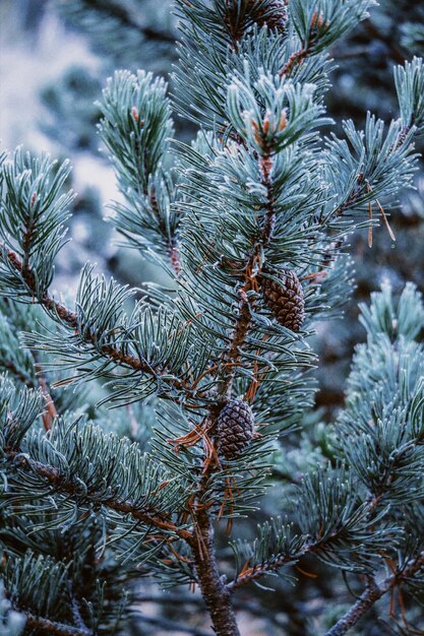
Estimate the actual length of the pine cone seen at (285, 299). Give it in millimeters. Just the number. 45
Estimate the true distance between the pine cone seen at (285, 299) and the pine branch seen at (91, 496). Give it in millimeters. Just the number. 207
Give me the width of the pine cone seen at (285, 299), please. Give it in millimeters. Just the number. 27
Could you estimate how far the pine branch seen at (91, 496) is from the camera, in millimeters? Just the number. 774
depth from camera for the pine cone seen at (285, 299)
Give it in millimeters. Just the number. 758
